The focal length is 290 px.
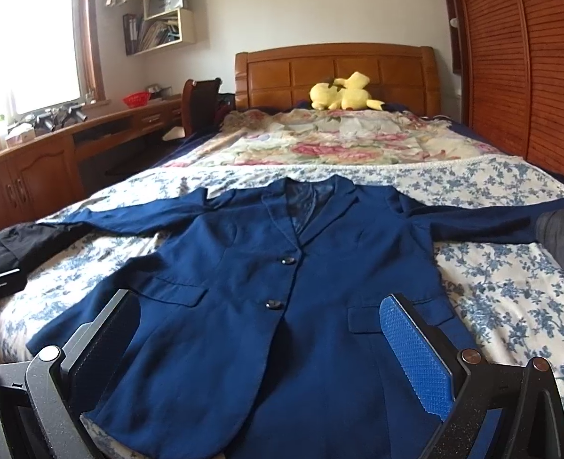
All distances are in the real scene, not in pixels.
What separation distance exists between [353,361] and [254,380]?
9.9 centimetres

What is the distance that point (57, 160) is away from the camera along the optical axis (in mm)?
1036

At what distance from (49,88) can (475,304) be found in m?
2.305

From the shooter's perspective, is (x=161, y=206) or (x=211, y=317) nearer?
(x=211, y=317)

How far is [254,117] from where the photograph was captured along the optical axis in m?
1.718

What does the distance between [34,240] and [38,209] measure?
73.7 cm

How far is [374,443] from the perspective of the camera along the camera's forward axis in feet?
0.584

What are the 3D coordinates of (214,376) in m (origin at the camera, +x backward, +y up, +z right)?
(-0.251, -0.145, -0.063)

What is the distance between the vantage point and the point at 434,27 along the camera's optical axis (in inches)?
59.80

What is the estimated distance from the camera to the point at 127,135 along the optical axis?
1513 mm

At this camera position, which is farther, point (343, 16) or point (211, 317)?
point (343, 16)

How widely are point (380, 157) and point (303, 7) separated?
1548 millimetres

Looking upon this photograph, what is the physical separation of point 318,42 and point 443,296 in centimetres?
205.0

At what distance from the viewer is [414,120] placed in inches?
59.68

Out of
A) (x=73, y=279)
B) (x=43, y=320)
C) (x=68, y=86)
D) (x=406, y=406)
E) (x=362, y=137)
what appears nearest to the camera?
(x=406, y=406)

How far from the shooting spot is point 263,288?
1.297 feet

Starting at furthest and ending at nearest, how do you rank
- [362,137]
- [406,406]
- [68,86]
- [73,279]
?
1. [68,86]
2. [362,137]
3. [73,279]
4. [406,406]

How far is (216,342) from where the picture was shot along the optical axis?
291 mm

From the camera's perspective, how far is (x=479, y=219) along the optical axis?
1.548 ft

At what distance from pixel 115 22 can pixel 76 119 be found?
108.5 centimetres

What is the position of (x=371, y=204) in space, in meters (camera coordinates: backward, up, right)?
(-0.615, 0.053, 0.197)

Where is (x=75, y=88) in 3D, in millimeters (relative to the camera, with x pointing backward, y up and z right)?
(-1510, 1006, -1488)
